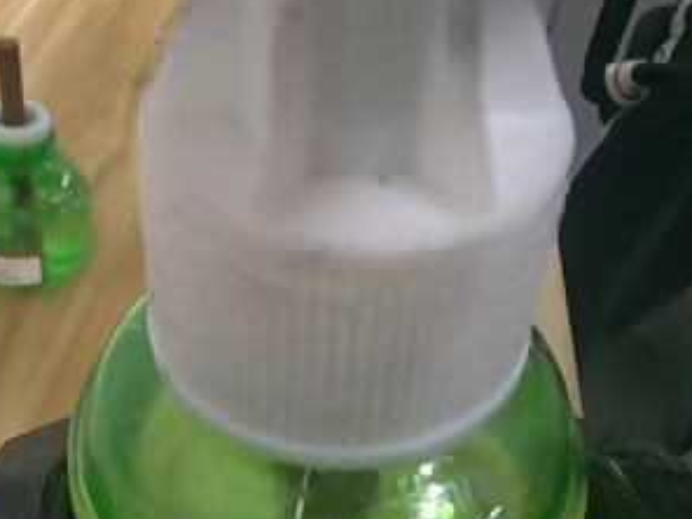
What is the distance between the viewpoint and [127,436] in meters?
0.07

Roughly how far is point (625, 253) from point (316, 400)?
892mm

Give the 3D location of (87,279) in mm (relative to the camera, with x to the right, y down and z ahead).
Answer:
(-81, 6, 282)

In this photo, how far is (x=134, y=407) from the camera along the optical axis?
6.7 cm

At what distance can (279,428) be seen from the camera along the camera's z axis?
59 millimetres

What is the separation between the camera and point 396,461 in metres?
0.06

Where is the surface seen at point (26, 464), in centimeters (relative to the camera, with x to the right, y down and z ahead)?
(-2.7, 1.7, 7.3)

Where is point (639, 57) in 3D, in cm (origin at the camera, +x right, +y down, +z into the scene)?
(28.0, -19.2, 95.4)

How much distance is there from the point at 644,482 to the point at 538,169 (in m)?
0.03

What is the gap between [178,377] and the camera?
6.1 cm

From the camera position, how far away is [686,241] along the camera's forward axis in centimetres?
90.9

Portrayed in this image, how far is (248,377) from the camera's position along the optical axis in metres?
0.06

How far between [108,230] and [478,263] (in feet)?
0.86

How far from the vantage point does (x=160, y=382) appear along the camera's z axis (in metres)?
0.07

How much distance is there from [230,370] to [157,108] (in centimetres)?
1.7

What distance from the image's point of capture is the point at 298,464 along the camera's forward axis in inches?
2.39
